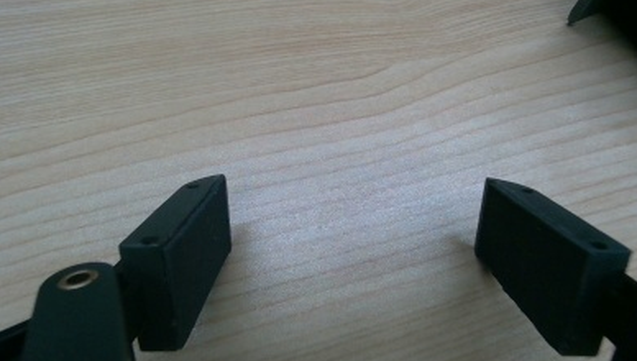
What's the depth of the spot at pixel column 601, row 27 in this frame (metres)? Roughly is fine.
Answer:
Its depth is about 0.16 m.
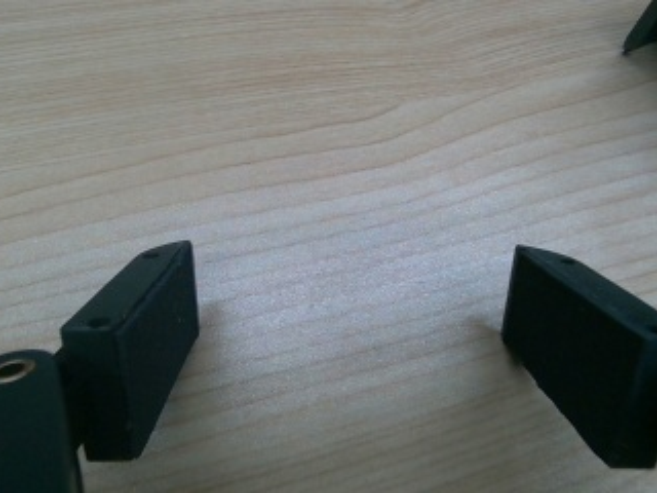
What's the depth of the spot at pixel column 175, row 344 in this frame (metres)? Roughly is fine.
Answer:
Its depth is about 0.08 m.
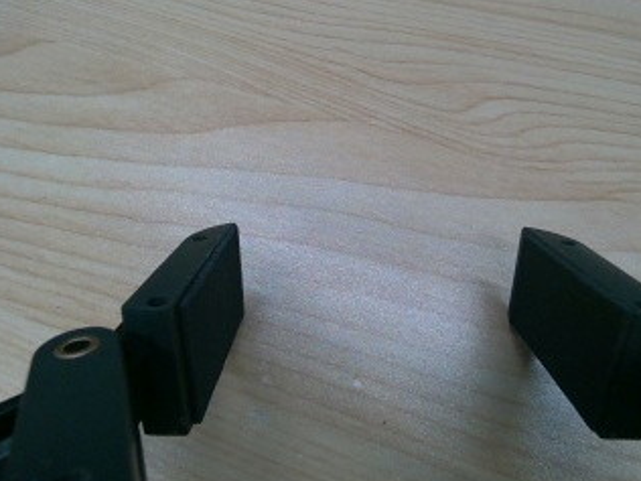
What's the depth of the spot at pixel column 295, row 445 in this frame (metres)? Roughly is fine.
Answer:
Its depth is about 0.09 m.
